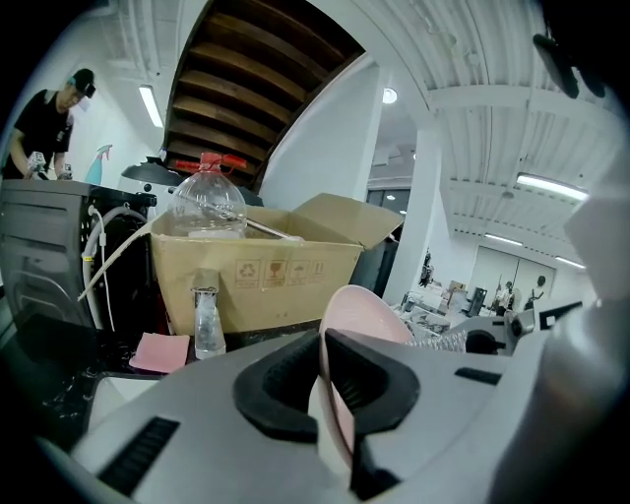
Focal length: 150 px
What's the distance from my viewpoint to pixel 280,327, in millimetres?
Around 407 millimetres.
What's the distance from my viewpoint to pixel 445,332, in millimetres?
Around 752 millimetres.
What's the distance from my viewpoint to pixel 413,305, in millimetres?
Around 1024 millimetres.
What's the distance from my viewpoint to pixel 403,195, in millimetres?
Around 5188 millimetres.
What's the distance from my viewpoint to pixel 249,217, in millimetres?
Around 696 millimetres.
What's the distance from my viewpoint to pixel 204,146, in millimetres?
Around 1318 millimetres.
